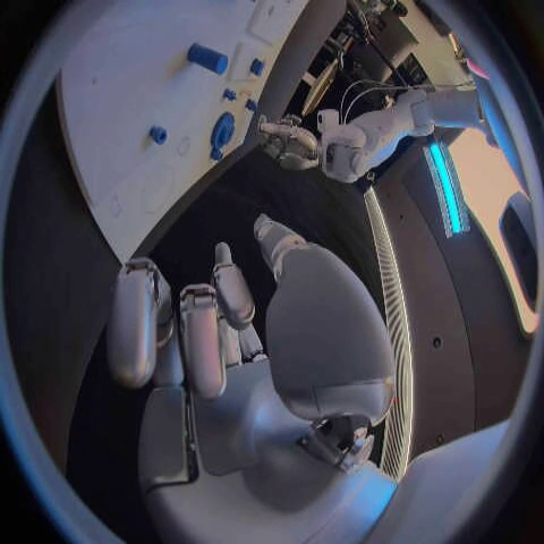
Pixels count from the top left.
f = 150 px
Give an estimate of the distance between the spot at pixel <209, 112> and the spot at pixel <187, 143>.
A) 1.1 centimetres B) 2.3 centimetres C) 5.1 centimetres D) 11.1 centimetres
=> C
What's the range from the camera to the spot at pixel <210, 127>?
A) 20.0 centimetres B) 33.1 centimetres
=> A
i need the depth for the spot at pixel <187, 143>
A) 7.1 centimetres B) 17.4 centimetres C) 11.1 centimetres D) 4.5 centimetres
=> B
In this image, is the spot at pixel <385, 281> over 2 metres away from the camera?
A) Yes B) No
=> B
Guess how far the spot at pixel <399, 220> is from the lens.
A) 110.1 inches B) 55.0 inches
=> B
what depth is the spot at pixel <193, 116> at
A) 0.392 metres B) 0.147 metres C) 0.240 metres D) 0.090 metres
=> B
